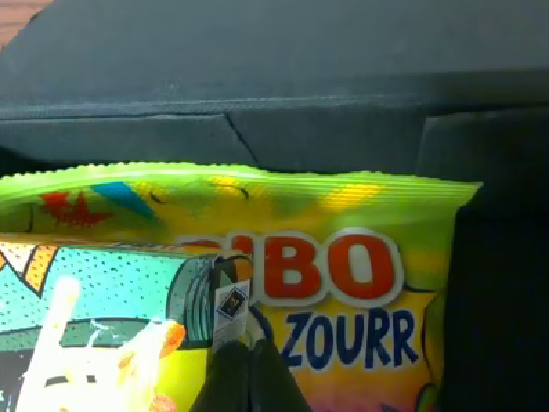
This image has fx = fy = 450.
Q1. What distance is there between the Pretz packet @ (42, 338) and the spot at pixel (155, 403)? (in centimeters) Number only.
A1. 2.6

Q2. The Pretz packet @ (42, 338) and the spot at pixel (311, 257): which of them is farther from the lens?
A2. spot at pixel (311, 257)

Q3. What distance is the spot at pixel (208, 53) from the camera at? (in centimeters) Number only.
A3. 10.9

Q4. What distance is the spot at pixel (155, 403) from the camera at? (in centimeters) Number only.
A4. 7.9

Q5. I'm trying to tell which is farther from the camera, the spot at pixel (531, 405) or the spot at pixel (69, 314).
A5. spot at pixel (531, 405)

